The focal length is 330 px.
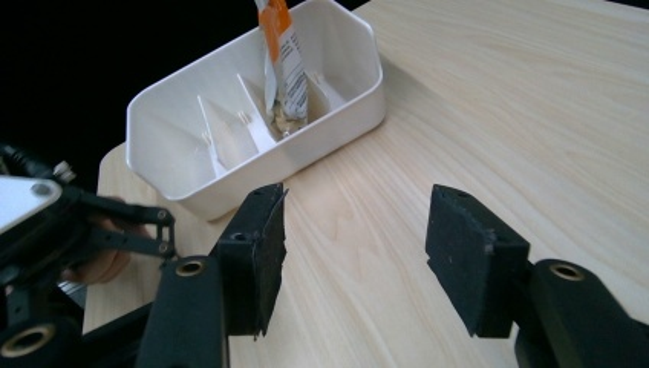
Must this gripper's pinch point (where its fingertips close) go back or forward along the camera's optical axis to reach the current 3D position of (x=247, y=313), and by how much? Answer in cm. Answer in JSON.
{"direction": "back", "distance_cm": 3.8}

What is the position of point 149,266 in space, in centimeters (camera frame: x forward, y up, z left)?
(32.4, -8.0, 17.1)

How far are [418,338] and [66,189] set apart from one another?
0.783 feet

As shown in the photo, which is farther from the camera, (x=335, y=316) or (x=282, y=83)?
(x=282, y=83)

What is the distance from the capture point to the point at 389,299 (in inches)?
8.87

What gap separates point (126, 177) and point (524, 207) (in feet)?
1.472

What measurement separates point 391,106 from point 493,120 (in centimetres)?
10.0

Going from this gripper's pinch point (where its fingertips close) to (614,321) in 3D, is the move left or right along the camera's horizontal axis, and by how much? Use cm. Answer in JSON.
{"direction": "right", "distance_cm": 3.8}

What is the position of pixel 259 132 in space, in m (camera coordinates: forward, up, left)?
(0.387, 0.059, 0.075)

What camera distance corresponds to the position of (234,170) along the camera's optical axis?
0.284m

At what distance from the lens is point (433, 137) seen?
30.1cm

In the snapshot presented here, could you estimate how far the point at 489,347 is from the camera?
0.189 metres

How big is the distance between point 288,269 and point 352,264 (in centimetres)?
5.4

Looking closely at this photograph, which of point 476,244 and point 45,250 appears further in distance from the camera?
point 45,250

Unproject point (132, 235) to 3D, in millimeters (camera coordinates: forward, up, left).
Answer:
(216, -34, 125)

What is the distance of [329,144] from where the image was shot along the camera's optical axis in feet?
1.032

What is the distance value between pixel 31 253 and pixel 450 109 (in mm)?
335

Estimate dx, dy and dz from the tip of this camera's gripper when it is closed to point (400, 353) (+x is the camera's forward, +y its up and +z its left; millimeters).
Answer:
(90, -97, -38)

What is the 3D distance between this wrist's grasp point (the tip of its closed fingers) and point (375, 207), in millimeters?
167

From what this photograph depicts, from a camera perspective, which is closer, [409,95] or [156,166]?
[156,166]

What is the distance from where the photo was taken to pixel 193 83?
0.358 m

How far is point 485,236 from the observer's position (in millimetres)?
72

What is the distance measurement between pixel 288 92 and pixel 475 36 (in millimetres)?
234

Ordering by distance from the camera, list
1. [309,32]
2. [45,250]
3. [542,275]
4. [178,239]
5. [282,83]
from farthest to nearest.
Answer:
[309,32], [178,239], [282,83], [45,250], [542,275]

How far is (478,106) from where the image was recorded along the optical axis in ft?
1.003

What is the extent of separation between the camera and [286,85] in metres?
0.295

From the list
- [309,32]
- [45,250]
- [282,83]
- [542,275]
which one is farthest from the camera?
[309,32]
